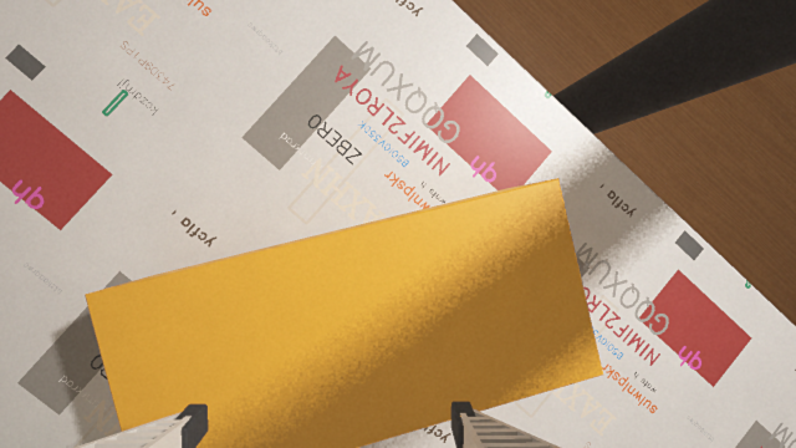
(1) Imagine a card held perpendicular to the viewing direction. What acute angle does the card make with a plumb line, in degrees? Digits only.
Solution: 84
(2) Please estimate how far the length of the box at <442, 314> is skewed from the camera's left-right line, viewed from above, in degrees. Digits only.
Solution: 14
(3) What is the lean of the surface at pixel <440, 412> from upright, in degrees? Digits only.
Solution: 90
